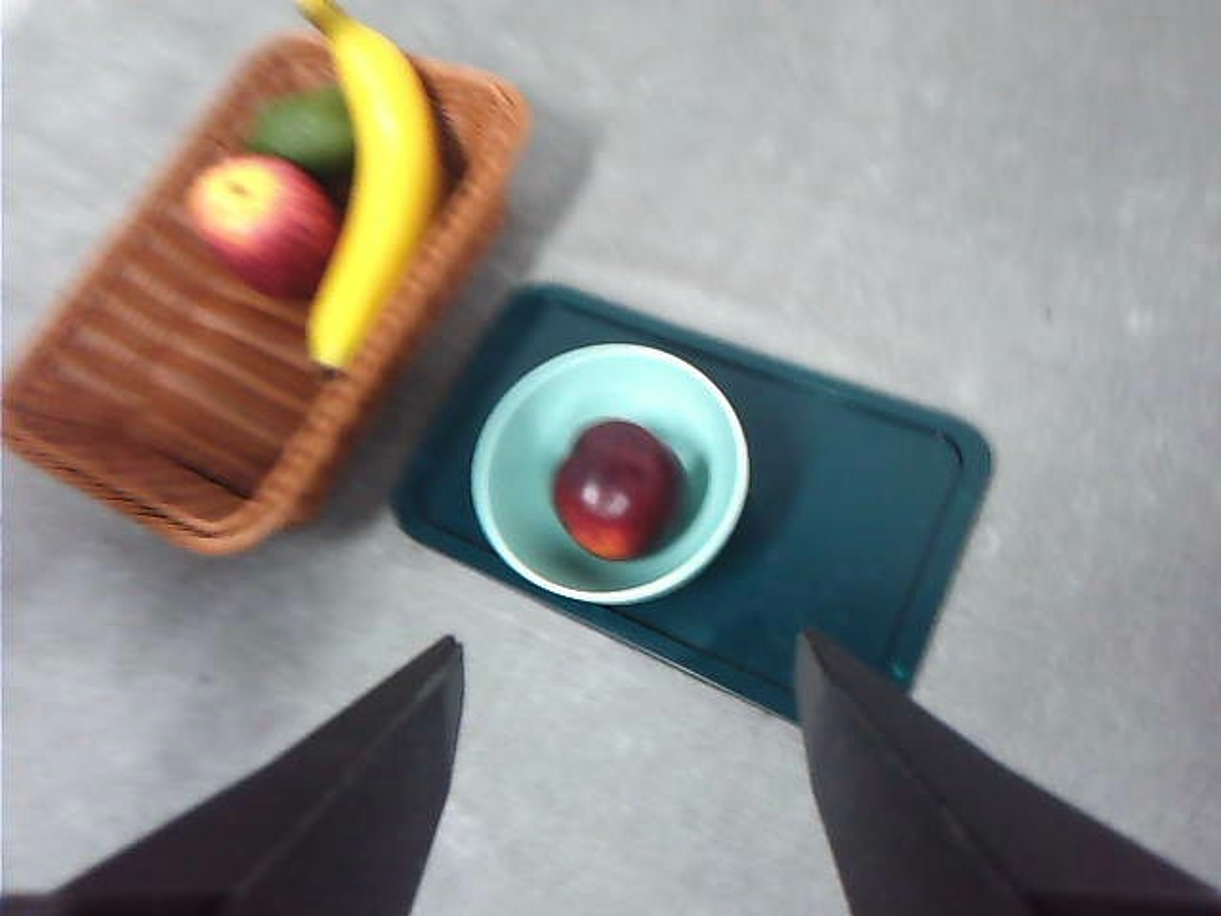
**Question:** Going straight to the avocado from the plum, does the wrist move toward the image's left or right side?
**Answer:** left

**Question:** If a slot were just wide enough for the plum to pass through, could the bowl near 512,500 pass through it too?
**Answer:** no

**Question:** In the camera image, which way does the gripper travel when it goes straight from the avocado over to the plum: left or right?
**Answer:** right

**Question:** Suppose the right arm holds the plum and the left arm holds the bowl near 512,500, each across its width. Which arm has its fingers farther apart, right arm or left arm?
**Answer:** left arm

